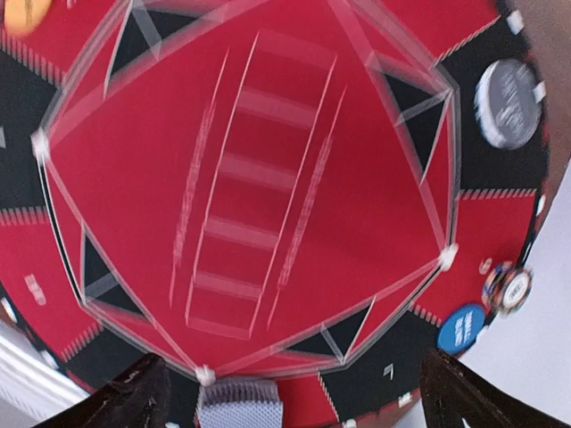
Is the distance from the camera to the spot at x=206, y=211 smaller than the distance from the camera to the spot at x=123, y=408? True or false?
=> false
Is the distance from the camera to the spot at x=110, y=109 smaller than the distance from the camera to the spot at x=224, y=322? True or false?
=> true
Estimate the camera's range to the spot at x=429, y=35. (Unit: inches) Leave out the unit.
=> 6.0
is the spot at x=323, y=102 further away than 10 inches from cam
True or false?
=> false
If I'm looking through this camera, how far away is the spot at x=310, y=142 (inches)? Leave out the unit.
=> 6.5
